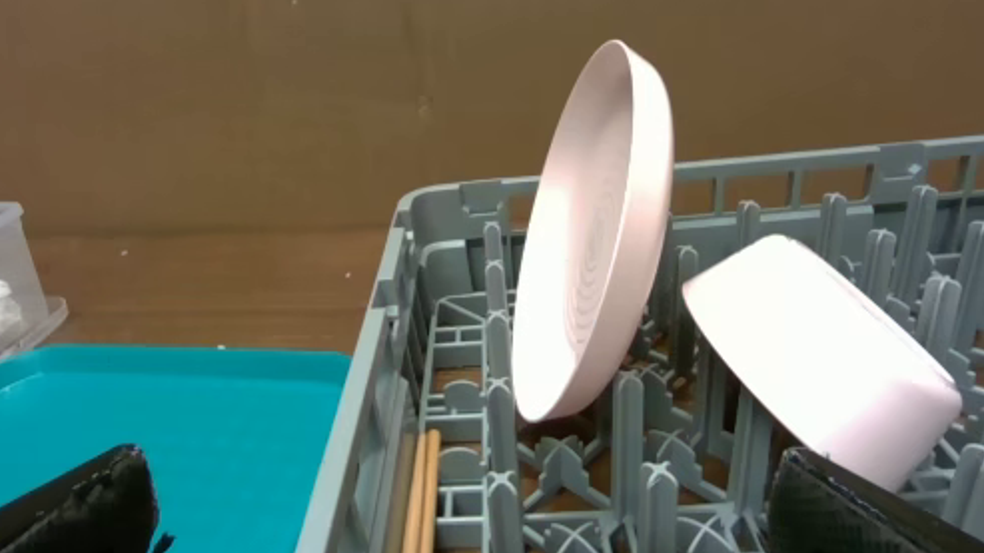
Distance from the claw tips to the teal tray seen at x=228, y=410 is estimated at 361 mm.
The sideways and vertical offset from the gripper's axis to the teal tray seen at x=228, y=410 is 150 mm left and 199 mm down.
